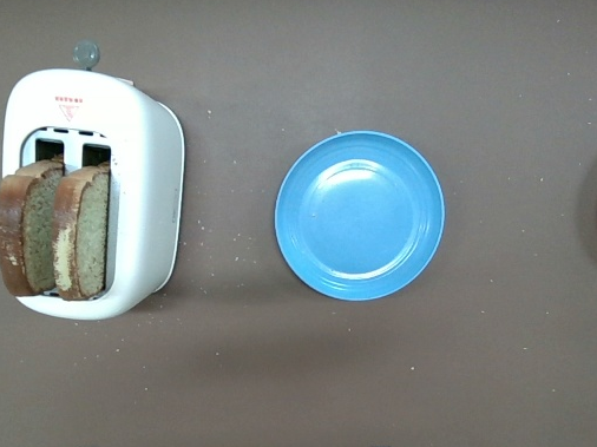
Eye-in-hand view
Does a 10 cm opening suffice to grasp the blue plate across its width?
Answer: nope
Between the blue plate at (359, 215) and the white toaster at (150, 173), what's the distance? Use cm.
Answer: 25.9 cm
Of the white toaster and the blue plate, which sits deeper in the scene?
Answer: the blue plate
